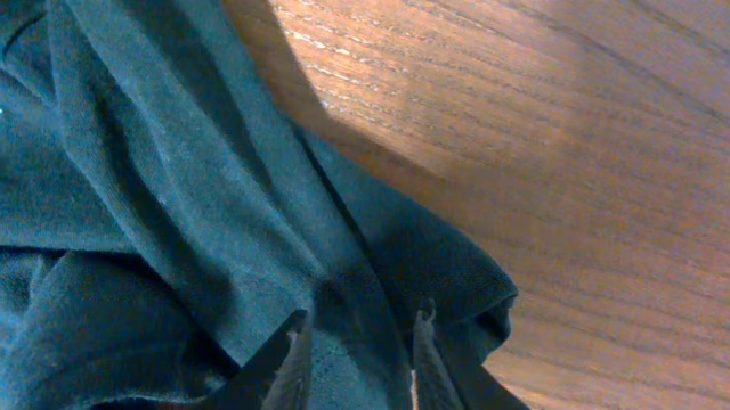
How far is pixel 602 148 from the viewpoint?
111mm

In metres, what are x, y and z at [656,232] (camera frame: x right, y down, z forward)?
(0.091, 0.009, 0.113)

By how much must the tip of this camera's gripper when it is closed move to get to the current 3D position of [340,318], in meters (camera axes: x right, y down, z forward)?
(-0.005, -0.004, 0.003)

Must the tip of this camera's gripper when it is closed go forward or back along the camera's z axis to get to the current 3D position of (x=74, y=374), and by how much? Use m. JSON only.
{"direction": "back", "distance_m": 0.020}

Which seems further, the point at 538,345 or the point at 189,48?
the point at 538,345

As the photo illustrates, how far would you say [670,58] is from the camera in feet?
0.35

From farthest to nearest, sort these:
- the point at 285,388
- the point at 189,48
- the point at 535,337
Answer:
the point at 535,337, the point at 189,48, the point at 285,388

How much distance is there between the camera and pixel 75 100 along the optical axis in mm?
94

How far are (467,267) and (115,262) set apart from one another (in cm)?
9.6

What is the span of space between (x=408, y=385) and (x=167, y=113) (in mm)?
97

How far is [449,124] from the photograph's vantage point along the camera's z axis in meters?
0.11

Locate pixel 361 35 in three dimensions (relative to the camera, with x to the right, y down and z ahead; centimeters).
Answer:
(0.0, -5.0, 11.0)

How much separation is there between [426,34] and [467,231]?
61mm

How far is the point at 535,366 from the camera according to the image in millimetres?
118

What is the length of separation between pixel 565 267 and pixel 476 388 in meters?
0.07

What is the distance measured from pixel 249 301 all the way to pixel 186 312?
0.02m

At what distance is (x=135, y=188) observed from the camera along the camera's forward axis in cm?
9.7

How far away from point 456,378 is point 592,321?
7.9 centimetres

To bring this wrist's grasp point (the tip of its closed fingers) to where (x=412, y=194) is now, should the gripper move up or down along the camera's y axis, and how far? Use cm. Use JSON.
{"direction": "up", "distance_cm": 3.8}

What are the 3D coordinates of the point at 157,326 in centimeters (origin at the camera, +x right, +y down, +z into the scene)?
(-5.1, 3.1, 9.3)

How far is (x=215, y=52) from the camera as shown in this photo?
3.87 inches

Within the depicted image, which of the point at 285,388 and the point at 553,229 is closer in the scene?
the point at 285,388

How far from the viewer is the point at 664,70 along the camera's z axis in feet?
0.35

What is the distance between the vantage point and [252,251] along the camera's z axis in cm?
9.7

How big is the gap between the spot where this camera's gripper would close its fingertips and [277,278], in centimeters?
2.7

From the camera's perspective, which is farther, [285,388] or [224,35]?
[224,35]

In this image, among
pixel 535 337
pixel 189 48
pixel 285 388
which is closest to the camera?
pixel 285 388
